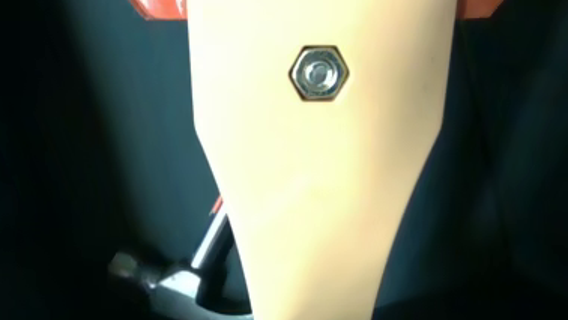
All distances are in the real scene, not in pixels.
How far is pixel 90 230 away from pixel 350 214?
158mm

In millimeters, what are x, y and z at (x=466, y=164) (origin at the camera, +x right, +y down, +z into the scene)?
(74, 2, 201)

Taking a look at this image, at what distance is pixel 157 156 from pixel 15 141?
0.177ft

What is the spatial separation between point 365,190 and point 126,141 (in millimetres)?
147

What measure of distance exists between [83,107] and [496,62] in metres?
0.15

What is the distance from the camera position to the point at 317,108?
0.06m

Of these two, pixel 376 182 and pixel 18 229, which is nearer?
pixel 376 182

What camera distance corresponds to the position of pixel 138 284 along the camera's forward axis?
0.19 m

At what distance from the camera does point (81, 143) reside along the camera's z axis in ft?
0.63

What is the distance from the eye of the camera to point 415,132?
0.207 ft

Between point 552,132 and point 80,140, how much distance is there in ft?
0.55

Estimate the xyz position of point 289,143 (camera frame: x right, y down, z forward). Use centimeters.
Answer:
(0.1, -0.2, 6.3)

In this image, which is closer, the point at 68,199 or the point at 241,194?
the point at 241,194

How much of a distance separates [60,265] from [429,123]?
0.558 feet

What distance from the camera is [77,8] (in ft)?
0.61

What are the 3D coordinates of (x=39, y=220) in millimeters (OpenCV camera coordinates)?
(-94, 23, 184)

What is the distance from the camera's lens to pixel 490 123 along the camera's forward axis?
0.19 meters

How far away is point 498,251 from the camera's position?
205 mm

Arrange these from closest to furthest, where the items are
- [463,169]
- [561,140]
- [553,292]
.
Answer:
[561,140]
[553,292]
[463,169]

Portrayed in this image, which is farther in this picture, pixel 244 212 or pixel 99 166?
pixel 99 166

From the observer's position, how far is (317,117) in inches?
2.45

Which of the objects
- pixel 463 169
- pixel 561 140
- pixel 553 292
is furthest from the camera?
pixel 463 169

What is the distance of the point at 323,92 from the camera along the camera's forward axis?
6.1 centimetres
